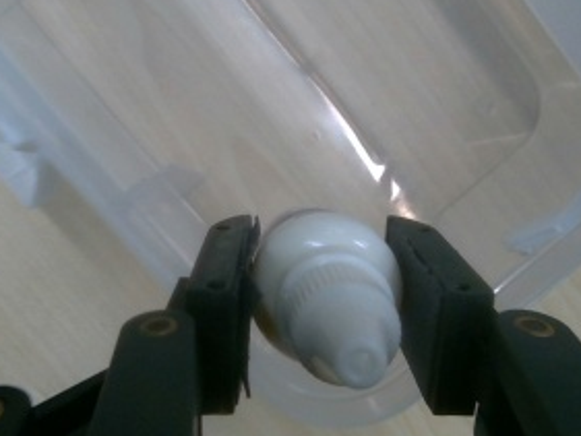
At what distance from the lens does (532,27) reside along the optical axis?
0.23m

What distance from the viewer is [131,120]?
0.22m

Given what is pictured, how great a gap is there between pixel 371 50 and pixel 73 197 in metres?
0.17

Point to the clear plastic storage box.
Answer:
[418,129]

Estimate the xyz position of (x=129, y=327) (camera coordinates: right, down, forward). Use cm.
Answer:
(-2.5, 1.7, 6.9)

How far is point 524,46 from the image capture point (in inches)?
9.25

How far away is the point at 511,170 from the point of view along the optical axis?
241 mm

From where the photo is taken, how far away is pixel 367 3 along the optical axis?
0.23 metres

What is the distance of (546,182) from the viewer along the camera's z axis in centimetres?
24.3

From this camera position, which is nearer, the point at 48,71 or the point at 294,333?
the point at 294,333

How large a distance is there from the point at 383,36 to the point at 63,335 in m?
0.22

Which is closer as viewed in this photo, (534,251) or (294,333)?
(294,333)

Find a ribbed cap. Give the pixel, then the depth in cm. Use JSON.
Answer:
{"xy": [327, 302], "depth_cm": 7.5}

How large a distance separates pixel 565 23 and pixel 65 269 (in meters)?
0.29

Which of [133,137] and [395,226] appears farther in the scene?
[133,137]

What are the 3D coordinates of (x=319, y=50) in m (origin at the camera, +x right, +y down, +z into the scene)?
(0.014, -0.084, 0.226)

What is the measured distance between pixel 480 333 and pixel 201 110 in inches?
7.16

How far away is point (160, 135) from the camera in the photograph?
22.3 centimetres

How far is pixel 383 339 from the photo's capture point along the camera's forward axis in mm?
71
